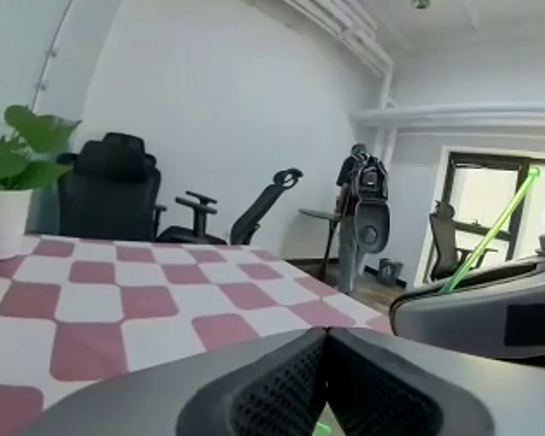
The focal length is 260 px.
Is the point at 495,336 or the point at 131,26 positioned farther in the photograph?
the point at 131,26

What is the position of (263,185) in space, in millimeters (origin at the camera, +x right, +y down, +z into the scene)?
(-101, -332, 2633)

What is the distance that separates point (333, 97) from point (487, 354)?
324.9cm

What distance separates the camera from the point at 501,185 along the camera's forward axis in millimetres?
2152

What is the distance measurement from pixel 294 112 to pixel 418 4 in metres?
1.683

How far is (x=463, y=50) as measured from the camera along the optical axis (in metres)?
2.135

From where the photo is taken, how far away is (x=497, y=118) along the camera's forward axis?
1.711 metres

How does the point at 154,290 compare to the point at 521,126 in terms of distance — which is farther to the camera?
the point at 521,126

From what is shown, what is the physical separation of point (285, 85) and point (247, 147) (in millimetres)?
799

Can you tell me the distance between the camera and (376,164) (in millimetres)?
2018

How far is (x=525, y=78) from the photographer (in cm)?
159.9

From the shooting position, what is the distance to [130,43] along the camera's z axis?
1705 mm

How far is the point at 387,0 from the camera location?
2205 millimetres

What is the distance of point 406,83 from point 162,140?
2907mm

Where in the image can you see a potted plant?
[4,183]

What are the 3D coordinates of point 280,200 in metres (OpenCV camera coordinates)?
(0.080, -0.184, 2.773)

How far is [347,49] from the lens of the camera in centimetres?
284.3
